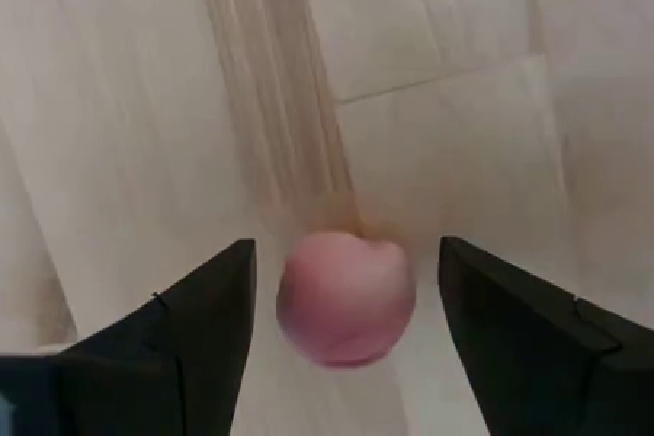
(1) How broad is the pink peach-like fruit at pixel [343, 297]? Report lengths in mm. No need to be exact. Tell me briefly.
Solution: I'd put it at 29 millimeters.
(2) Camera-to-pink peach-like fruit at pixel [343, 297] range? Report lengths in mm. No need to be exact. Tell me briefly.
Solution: Approximately 95 millimeters.
